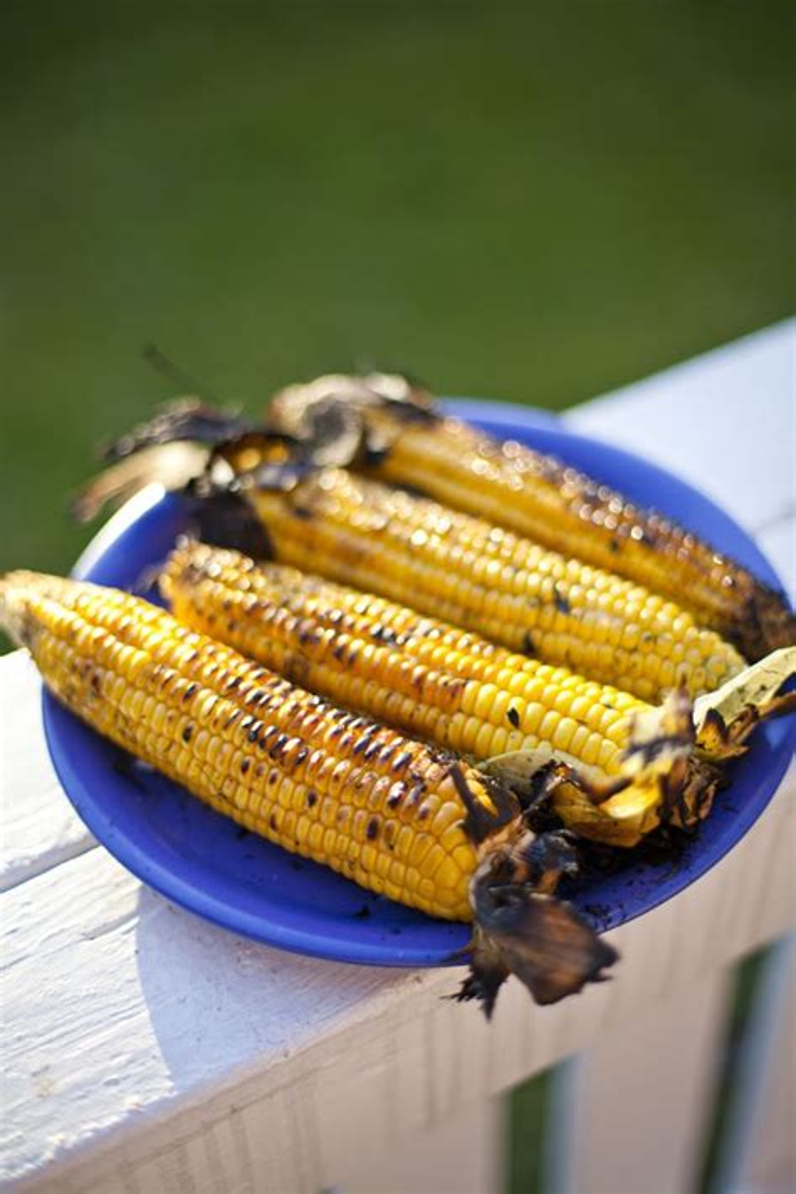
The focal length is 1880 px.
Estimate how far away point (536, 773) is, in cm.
50.6
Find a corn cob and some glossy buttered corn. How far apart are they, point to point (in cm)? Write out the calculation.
Corn cob: pixel (452, 570), depth ≈ 58.2 cm
Glossy buttered corn: pixel (418, 679), depth ≈ 53.9 cm
Difference in the image plane ≈ 3.4 cm
Depth difference = 58.2 - 53.9 = 4.3 cm
Distance = sqrt(difference in the image plane^2 + depth difference^2) = sqrt(3.4^2 + 4.3^2) = 5.5 cm
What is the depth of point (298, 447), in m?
0.631
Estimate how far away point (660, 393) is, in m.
0.721
